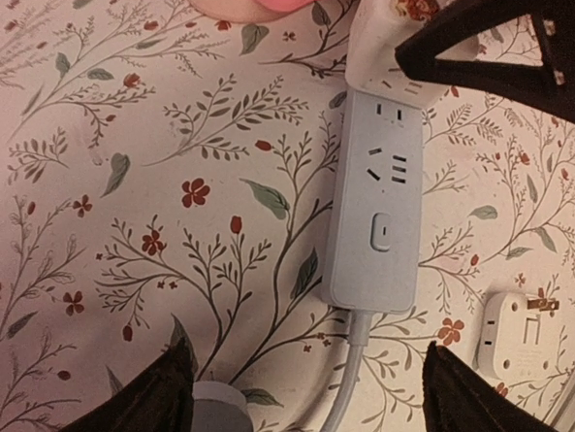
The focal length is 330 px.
[request] Counting objects from the left edge of the photo, would the white adapter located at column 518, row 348 be counted before the plug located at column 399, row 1?
[reply] no
[request] Pushed sideways the short way to the frame's border, which border does the white adapter hit, left or right?
[reply] right
[request] Would pulling the plug to the left bring it closer to the centre of the photo?
[reply] yes
